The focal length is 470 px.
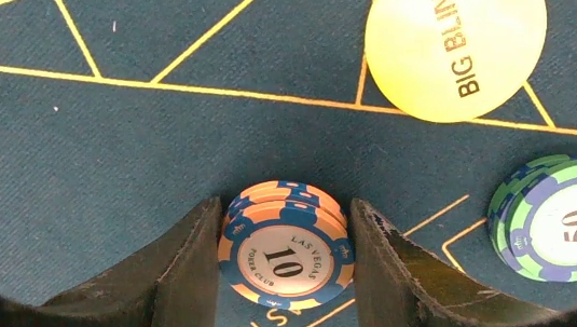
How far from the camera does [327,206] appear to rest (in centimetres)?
13.6

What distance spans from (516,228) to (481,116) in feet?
0.112

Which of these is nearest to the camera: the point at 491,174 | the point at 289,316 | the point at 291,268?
the point at 289,316

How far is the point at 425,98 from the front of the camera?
131 mm

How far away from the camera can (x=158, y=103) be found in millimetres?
137

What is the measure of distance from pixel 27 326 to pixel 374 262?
79 mm

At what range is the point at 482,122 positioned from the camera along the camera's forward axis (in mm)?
137

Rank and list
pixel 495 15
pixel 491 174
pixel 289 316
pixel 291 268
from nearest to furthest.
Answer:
pixel 289 316
pixel 291 268
pixel 495 15
pixel 491 174

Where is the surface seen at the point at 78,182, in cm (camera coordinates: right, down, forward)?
(-6.6, 0.6, 14.8)

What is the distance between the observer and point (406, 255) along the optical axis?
0.329 ft

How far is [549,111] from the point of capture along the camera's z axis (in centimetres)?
13.6

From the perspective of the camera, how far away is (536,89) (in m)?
0.133

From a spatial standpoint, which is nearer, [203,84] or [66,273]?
[203,84]

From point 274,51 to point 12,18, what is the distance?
7.3cm

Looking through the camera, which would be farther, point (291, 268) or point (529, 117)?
point (529, 117)

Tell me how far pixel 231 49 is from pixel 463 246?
98 mm

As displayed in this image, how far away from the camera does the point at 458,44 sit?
12.4 centimetres

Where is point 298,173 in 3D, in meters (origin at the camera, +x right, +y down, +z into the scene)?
(0.003, 0.003, 0.145)

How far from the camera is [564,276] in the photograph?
142mm

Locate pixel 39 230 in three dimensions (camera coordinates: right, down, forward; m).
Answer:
(-0.083, 0.022, 0.155)

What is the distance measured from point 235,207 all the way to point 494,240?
8.0 centimetres

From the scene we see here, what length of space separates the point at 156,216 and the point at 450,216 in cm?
9.5

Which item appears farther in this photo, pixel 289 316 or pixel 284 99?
pixel 284 99
